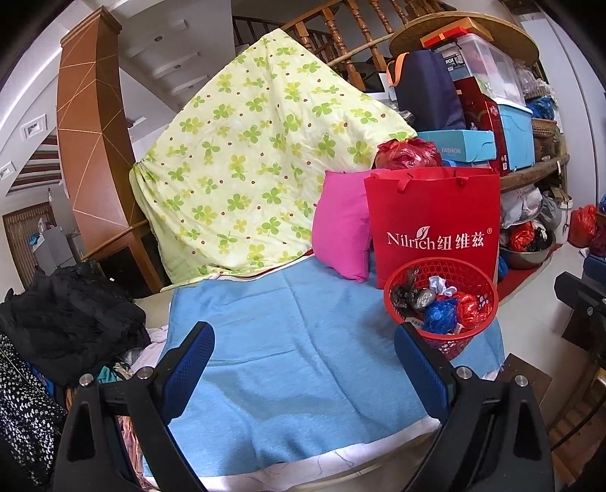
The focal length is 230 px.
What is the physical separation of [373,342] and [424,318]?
15.6 cm

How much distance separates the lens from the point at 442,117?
0.715 metres

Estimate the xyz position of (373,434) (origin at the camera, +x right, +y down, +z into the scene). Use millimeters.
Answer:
(133, 324, 343)

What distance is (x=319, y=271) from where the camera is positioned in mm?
976

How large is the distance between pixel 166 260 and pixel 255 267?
586 millimetres

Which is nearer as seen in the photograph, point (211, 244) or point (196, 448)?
point (196, 448)

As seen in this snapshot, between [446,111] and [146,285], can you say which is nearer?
[446,111]

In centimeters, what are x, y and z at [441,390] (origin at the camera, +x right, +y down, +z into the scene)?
(4.9, 4.5, 6.4)

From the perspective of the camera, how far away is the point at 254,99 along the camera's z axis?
3.741 feet

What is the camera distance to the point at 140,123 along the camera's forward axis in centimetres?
241.3

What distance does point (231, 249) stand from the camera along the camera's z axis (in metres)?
1.196

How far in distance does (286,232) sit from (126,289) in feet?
3.284

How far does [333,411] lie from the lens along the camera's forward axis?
0.397 meters

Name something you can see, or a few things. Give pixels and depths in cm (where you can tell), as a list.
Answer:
- blue towel [295,363]: 55.5 cm
- red Nilrich paper bag [436,227]: 54.5 cm
- blue bag [439,316]: 39.0 cm
- red mesh basket [449,346]
- green-leaf quilt [250,151]: 122.7 cm
- pink cushion [341,227]: 86.1 cm

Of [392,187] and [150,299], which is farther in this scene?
[150,299]

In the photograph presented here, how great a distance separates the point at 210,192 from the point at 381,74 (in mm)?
1435

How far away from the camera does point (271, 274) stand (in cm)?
109.3

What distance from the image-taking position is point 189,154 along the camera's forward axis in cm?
114.5
